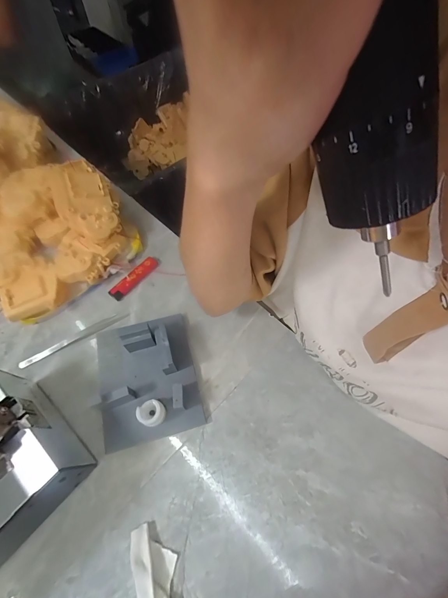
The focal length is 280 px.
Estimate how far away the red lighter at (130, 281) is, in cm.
39.5
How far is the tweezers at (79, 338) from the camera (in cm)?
35.3
